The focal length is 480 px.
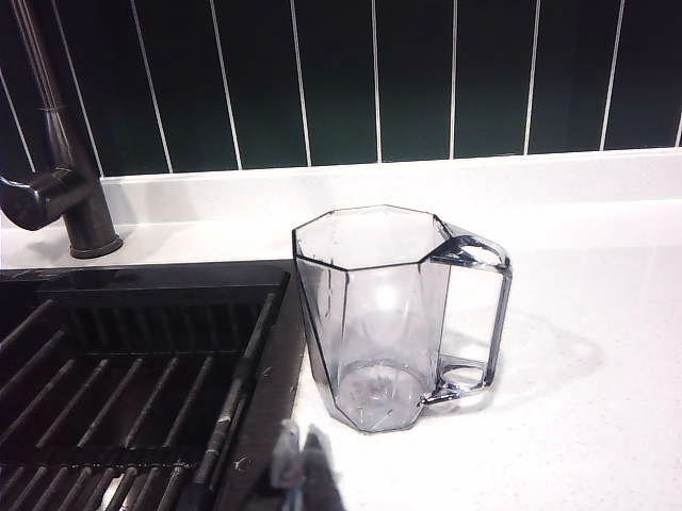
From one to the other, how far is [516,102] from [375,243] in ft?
1.020

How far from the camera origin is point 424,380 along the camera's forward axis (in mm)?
245

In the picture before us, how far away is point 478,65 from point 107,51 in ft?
1.222

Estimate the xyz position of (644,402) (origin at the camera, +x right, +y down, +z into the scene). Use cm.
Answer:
(16.1, 8.1, 26.3)

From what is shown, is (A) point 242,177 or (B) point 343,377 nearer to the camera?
(B) point 343,377

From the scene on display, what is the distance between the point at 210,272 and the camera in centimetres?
42.8

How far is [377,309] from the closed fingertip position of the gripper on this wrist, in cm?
12.2

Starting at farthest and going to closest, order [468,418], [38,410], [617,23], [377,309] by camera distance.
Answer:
[617,23] > [38,410] > [468,418] > [377,309]

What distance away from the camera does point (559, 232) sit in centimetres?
47.0

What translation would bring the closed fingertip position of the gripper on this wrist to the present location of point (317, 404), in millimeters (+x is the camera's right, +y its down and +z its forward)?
(-8, 49, 183)

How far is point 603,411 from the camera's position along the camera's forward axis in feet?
0.852

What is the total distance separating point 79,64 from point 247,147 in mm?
185

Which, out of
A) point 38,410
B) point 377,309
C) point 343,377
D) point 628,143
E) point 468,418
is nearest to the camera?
point 377,309

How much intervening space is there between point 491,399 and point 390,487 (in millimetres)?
82

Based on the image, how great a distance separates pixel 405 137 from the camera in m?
0.515

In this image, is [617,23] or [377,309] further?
[617,23]

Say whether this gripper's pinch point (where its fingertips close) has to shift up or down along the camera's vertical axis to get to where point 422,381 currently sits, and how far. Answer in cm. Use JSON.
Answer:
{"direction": "down", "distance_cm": 2.7}

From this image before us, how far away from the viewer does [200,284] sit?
40.8 cm

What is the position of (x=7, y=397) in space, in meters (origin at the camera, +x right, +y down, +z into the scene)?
(-0.249, 0.106, 0.356)

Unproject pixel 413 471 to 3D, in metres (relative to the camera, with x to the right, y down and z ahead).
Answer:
(0.032, 0.104, 0.234)

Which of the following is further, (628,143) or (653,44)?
(628,143)

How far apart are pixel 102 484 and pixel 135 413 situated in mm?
71

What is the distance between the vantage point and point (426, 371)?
0.793ft

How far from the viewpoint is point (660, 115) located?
493 millimetres

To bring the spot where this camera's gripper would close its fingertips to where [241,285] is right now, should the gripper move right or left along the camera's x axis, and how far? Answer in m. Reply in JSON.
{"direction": "left", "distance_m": 0.079}

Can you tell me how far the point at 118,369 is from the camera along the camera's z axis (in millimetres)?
421

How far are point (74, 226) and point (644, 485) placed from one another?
19.34 inches
